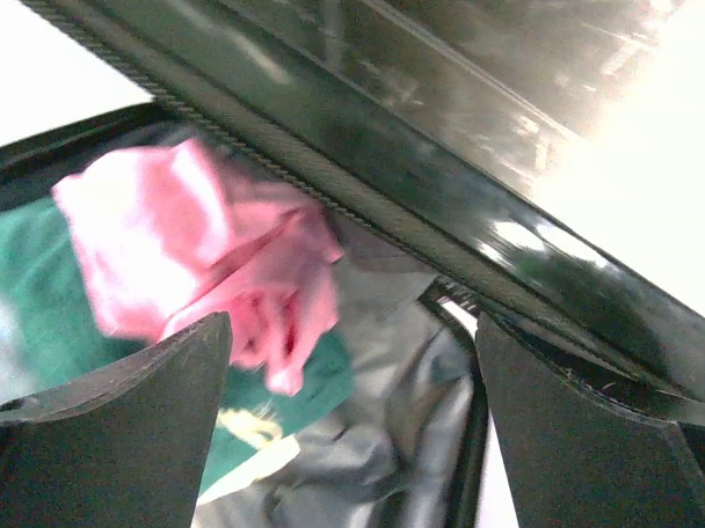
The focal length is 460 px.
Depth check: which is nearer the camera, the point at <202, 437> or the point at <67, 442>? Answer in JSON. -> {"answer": "point at <67, 442>"}
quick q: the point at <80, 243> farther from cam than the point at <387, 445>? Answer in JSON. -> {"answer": false}
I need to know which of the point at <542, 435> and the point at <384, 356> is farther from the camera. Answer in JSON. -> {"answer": "point at <384, 356>"}
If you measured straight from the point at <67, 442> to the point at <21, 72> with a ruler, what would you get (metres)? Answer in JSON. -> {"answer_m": 0.567}
